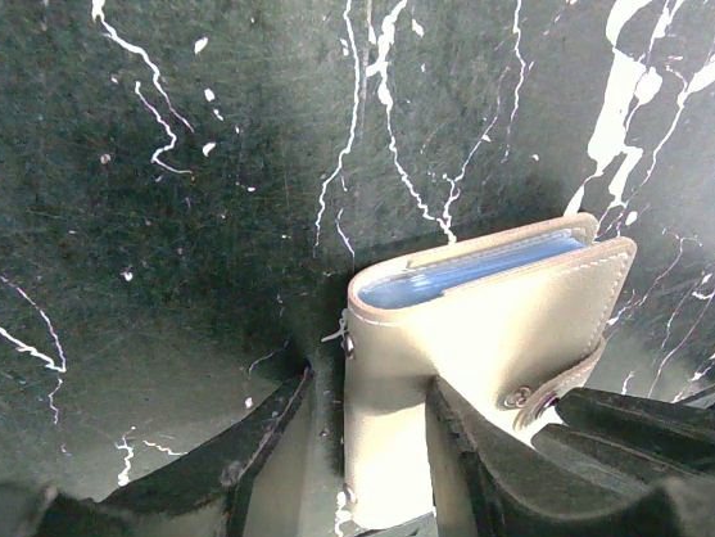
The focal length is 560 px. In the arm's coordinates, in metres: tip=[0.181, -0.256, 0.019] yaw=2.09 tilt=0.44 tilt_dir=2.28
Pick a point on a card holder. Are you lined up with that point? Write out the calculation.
Card holder: pixel (482, 311)
Where the gripper would land: (366, 380)
Gap right in the picture: about 0.024 m
Gap up in the picture: about 0.026 m
Picture right, in the arm's axes = (cos(yaw), sin(yaw)) = (cos(2.09), sin(2.09)) = (-0.496, 0.868)
Picture up, in the arm's axes = (-sin(yaw), cos(yaw)) = (-0.868, -0.496)
Move = gap right * picture right + gap up * picture up = 0.024 * (-0.496, 0.868) + 0.026 * (-0.868, -0.496) = (-0.034, 0.008) m
Goal = tip + move = (0.181, -0.256) + (-0.034, 0.008) = (0.147, -0.248) m
Length of the move = sqrt((-0.034)^2 + 0.008^2) = 0.035 m
Lined up (within 0.02 m)? 0.035 >= 0.02, so no
